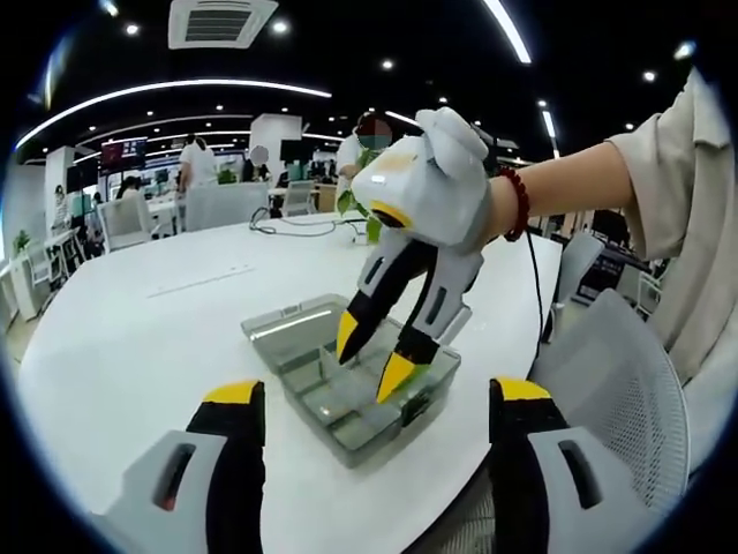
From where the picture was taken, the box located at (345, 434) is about 191 mm away.
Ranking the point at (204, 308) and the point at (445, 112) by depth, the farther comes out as the point at (204, 308).
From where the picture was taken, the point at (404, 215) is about 126 mm away.
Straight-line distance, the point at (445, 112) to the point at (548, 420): 144 mm.
